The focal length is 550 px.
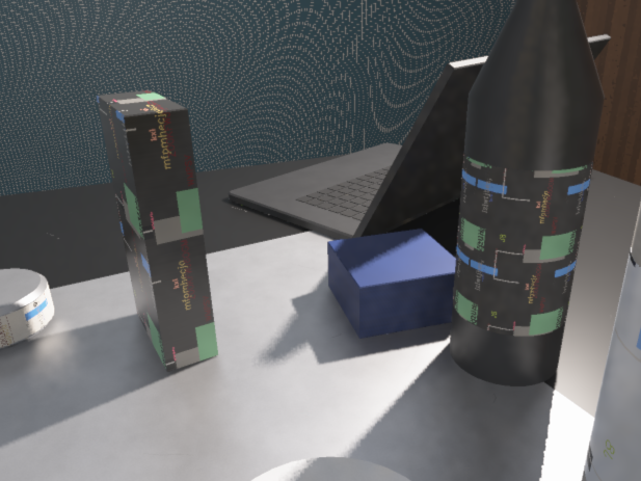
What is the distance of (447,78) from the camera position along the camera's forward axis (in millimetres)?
448

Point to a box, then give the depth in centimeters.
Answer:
(392,282), 41.6 centimeters

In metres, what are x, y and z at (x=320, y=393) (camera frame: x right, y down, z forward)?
(0.000, 0.102, 0.371)

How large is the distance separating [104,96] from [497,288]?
0.984 feet

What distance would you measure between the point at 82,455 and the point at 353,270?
224 millimetres

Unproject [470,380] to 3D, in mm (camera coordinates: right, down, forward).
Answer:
(102, 96, 379)

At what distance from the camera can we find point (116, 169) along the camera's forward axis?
0.390 m

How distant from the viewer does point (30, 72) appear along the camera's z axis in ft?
7.808

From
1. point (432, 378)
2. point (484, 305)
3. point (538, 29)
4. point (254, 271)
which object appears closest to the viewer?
point (538, 29)

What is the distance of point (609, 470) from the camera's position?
22.9cm

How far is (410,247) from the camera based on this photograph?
1.543ft

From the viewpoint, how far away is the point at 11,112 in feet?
7.881

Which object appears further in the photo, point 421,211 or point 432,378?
point 421,211

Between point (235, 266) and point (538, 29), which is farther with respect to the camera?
point (235, 266)

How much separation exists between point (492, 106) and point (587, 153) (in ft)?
0.199

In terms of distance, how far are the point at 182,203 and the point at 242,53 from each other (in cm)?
257.9

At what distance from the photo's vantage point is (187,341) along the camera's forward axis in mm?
396

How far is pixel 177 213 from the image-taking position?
35.9 centimetres
